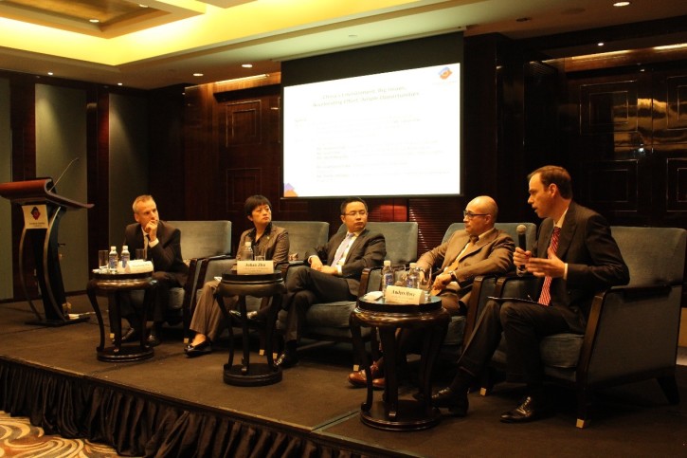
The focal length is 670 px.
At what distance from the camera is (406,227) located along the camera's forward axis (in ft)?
15.0

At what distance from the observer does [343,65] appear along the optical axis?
589 centimetres

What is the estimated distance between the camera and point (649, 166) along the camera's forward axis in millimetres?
5512

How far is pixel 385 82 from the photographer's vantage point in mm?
5621

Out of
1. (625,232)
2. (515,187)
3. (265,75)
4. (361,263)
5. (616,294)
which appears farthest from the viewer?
(265,75)

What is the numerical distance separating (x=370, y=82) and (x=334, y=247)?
182 centimetres

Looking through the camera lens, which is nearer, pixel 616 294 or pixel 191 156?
pixel 616 294

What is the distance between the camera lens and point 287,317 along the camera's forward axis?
3.98m

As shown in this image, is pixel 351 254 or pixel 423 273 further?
pixel 351 254

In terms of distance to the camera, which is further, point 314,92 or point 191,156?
point 191,156

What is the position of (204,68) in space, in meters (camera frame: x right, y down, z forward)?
(-1.37, -1.58, 6.60)

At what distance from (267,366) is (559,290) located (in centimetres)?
163

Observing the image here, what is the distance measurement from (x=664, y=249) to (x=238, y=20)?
3889 mm

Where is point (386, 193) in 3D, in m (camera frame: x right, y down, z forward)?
(0.36, -0.30, 5.70)

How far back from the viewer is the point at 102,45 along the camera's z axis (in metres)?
6.79

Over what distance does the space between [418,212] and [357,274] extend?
167 cm

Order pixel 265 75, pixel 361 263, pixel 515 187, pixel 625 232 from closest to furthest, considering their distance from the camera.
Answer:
pixel 625 232, pixel 361 263, pixel 515 187, pixel 265 75

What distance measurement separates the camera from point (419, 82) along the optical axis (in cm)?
543

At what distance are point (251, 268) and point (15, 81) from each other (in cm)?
468

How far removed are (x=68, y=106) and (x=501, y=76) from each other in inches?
189

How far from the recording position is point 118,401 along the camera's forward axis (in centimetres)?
350

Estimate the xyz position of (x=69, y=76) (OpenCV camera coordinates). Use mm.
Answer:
(-2914, -1623, 7129)

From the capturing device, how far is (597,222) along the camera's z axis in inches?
117
